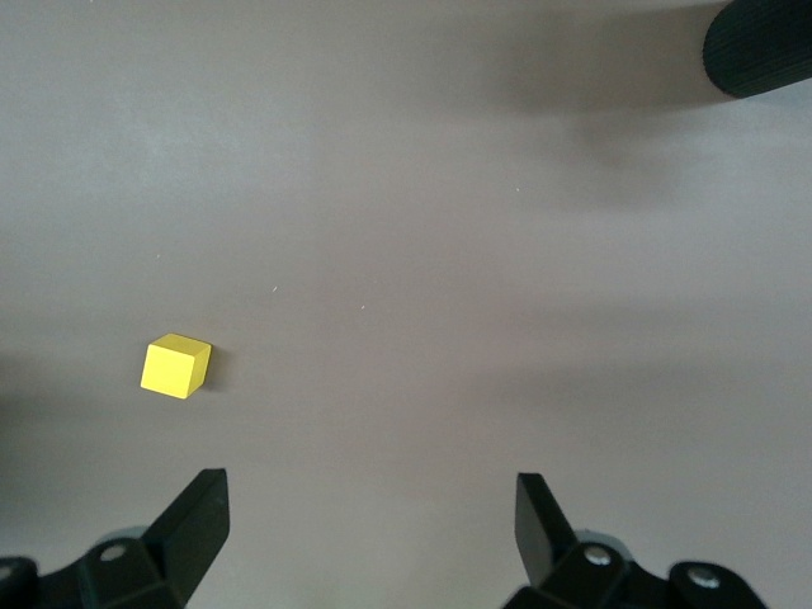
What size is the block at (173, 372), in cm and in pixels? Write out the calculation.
Real size ≈ 6.6 cm
Edges: (168, 395), (182, 336)
Size in the image = √((182 - 168)² + (395 - 336)²) = 61 px
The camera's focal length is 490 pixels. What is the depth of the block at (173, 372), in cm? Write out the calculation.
Distance from the camera = focal length × real size / size in the image = 490 × 6.6 / 61 = 53.0 cm
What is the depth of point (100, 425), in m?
0.570
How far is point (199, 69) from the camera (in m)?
0.493
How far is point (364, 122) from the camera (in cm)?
50.6
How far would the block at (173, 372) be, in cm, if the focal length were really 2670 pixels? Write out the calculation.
Distance from the camera = focal length × real size / size in the image = 2670 × 6.6 / 61 = 288.9 cm
